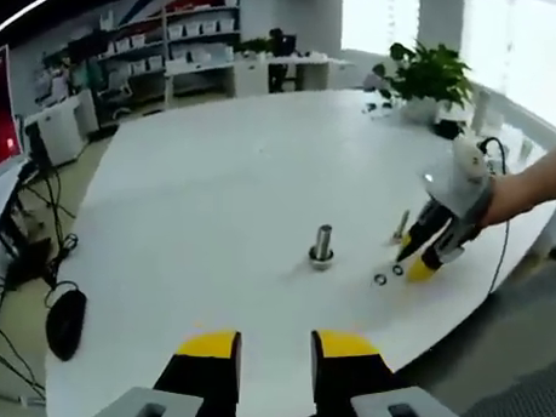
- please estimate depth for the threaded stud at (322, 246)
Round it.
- 0.33 m
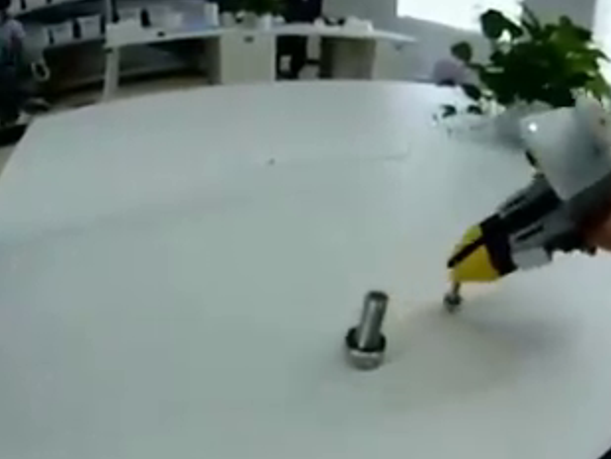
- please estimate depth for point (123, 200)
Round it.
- 0.56 m
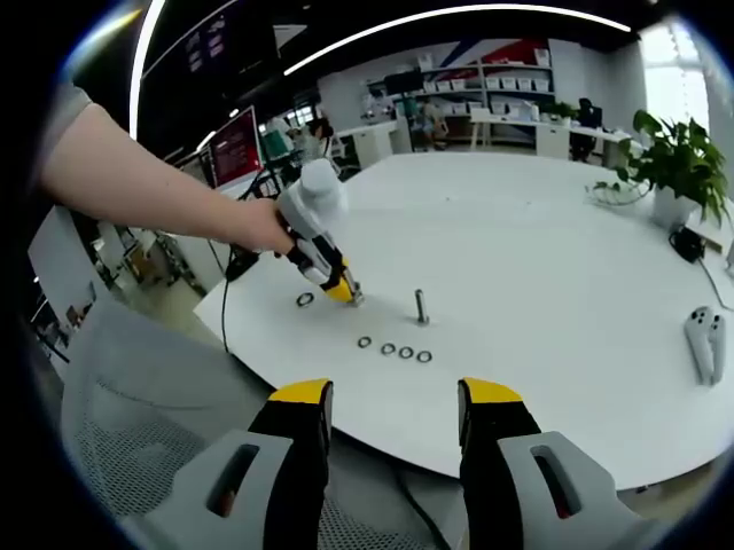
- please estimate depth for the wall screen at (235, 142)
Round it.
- 0.64 m
